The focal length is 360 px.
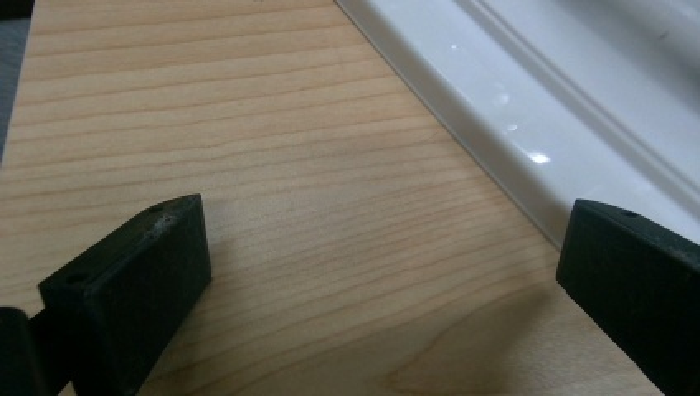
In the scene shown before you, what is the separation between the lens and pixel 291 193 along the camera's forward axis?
0.11m

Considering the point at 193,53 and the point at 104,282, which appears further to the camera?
the point at 193,53

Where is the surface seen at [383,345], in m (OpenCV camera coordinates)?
(0.009, 0.038, 0.092)

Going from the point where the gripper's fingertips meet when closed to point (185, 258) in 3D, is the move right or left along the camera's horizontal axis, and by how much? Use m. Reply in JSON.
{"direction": "left", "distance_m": 0.045}

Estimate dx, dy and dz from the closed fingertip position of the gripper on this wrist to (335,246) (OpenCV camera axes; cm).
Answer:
(-1.4, 0.6, -1.1)

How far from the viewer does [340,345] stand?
9.2cm

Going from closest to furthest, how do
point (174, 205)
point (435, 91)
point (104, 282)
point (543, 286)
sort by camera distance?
point (104, 282)
point (174, 205)
point (543, 286)
point (435, 91)

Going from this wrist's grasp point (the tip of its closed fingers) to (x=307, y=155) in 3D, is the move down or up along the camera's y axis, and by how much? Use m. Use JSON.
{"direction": "up", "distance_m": 0.021}

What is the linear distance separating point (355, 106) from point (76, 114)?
92mm

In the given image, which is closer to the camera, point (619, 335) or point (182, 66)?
point (619, 335)

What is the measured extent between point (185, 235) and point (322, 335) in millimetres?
43

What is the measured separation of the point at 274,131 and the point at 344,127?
0.02 meters

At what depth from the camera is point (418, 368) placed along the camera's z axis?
0.09 meters

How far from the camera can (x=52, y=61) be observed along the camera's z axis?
4.88 inches

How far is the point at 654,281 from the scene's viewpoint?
0.202ft

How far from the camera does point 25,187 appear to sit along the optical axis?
10.5 centimetres

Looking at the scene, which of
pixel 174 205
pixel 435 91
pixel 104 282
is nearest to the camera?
pixel 104 282

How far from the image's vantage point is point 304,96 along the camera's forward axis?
12.3 centimetres

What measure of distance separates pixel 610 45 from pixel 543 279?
10.3 centimetres

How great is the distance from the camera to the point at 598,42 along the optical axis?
5.48 inches

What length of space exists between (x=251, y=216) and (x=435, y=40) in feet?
0.29

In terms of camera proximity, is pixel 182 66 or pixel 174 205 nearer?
pixel 174 205

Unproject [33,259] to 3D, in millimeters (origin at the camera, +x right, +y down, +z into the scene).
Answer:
(-86, 17, 97)

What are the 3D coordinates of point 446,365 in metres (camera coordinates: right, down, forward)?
(0.025, 0.043, 0.091)

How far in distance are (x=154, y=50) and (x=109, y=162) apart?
47mm

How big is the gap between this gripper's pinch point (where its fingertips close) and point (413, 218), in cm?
1.2

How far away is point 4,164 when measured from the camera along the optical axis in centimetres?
10.8
